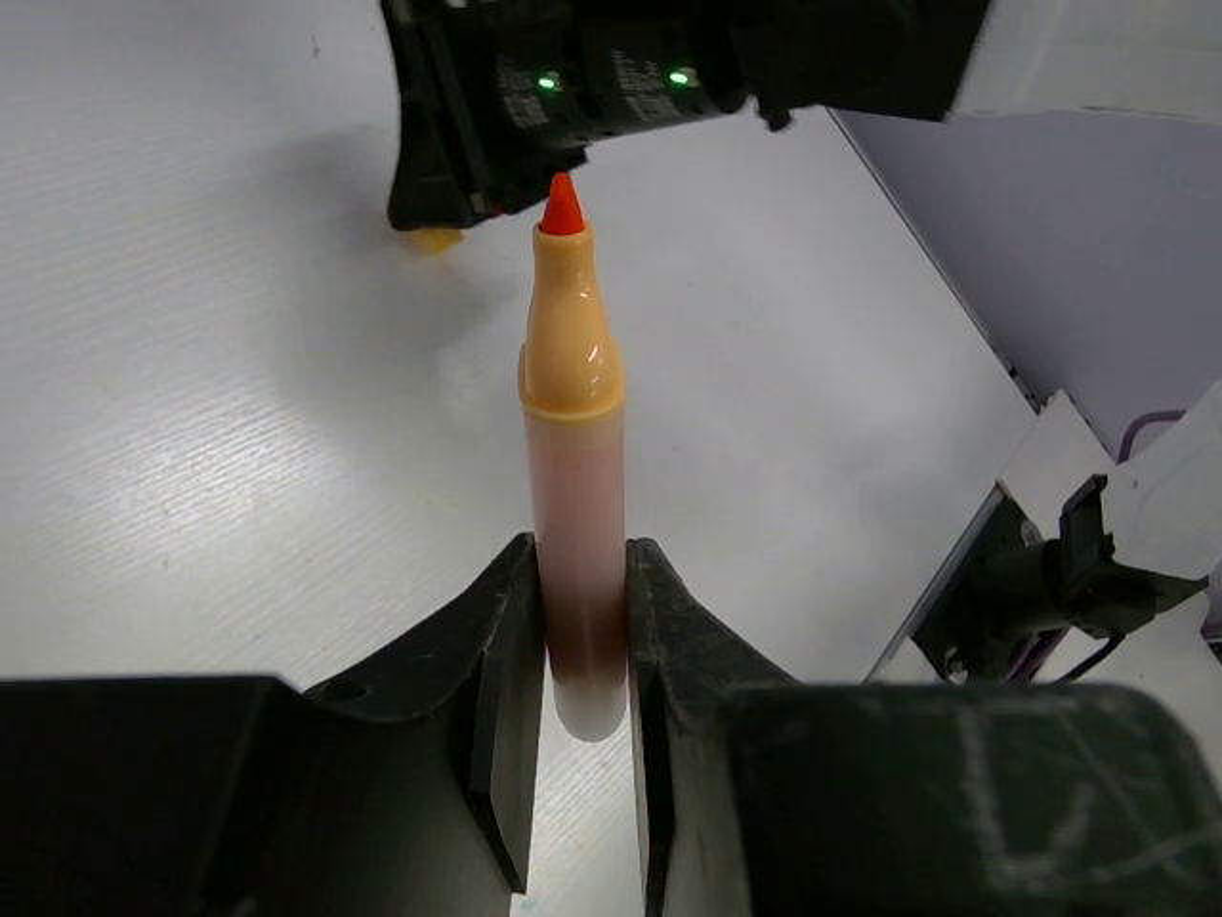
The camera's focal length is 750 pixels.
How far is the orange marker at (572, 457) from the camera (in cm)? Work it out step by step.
True span ≈ 1.3 cm
Edges: (530, 458), (624, 457)
Span in the image = √((624 - 530)² + (458 - 457)²) = 94 px
Depth = focal length · true span / span in the image = 750 · 1.3 / 94 = 10.4 cm
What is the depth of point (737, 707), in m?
0.035
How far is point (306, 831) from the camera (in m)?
0.033
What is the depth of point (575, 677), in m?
0.130
